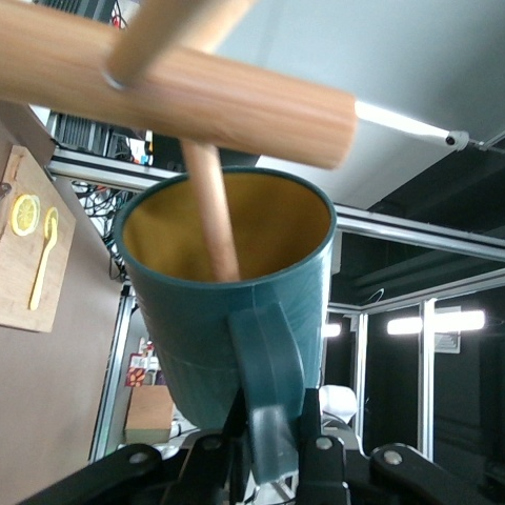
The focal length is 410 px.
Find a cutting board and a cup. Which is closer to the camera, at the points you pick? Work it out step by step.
Cutting board: pixel (1, 289), depth ≈ 55.7 cm
Cup: pixel (247, 334), depth ≈ 12.9 cm
Depths: 12.9 < 55.7
Closer to the camera: cup
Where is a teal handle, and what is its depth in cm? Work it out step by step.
Pixel: (265, 347)
Edge pixels: (246, 396), (303, 387)
Span in the image = √((303 - 246)² + (396 - 387)²) = 58 px
Physical span ≈ 1.8 cm
Depth = focal length · physical span / span in the image = 410 · 1.8 / 58 = 12.7 cm
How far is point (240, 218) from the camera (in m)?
0.198
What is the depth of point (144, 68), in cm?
10.0
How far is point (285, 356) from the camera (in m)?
0.127
